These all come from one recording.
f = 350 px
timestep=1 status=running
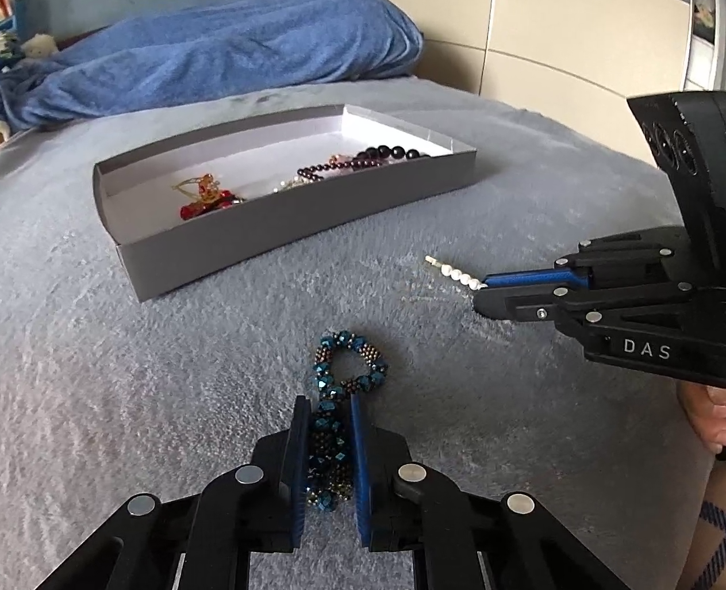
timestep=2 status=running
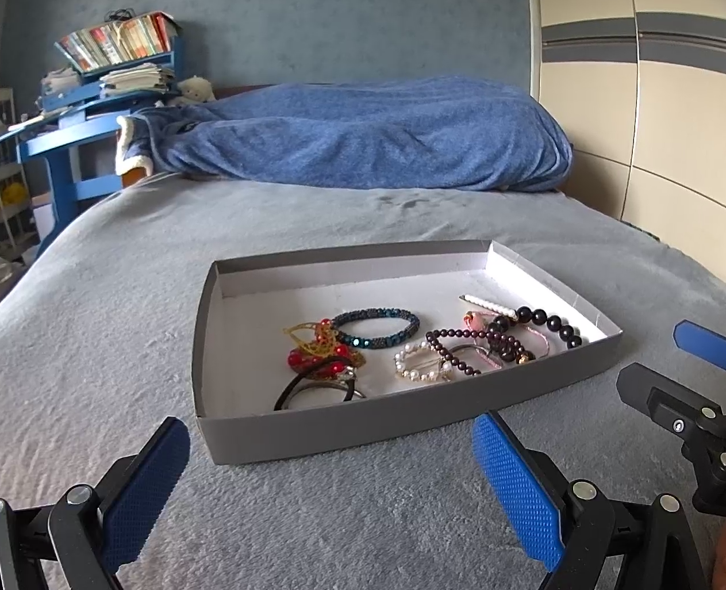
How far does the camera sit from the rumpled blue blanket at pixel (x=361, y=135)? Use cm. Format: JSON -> {"value_cm": 91.9}
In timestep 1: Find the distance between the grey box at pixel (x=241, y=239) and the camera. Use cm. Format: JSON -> {"value_cm": 17.9}
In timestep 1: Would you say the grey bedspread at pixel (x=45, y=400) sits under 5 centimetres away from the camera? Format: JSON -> {"value": false}
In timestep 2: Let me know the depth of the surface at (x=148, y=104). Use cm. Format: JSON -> {"value_cm": 100.5}
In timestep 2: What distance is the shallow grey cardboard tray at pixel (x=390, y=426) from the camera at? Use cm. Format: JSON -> {"value_cm": 16.7}
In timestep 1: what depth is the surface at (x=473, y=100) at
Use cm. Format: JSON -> {"value_cm": 79.3}
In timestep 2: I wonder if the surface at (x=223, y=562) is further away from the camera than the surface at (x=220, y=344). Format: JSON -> {"value": false}
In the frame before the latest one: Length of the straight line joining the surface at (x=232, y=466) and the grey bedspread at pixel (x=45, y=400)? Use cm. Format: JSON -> {"value_cm": 9.9}
